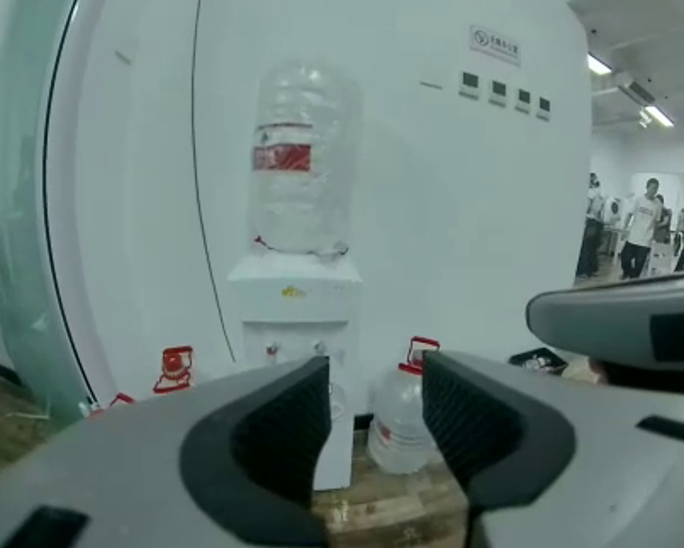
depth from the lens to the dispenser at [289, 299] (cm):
56.3
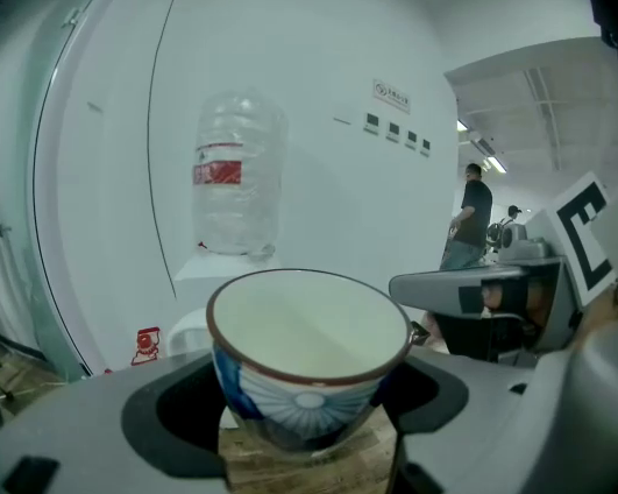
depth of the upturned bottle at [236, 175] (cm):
38.4
